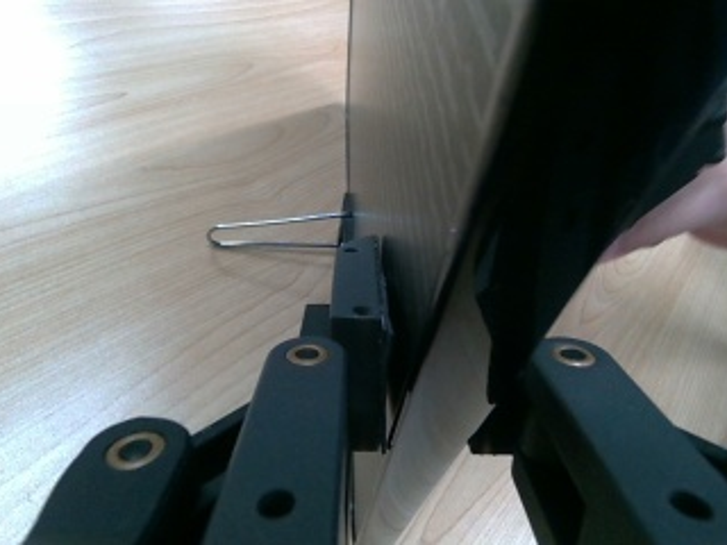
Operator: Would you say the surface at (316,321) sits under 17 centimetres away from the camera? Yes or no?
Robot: Yes
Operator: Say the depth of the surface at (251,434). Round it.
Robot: About 6 centimetres
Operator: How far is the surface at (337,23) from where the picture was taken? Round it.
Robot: About 43 centimetres
